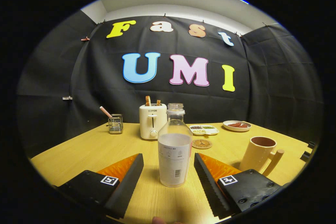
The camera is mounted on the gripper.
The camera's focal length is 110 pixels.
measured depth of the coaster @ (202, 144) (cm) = 40.8
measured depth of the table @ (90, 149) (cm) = 29.9
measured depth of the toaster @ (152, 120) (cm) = 42.3
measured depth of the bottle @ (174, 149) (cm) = 15.5
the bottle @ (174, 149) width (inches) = 2.2
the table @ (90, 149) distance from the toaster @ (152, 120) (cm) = 29.6
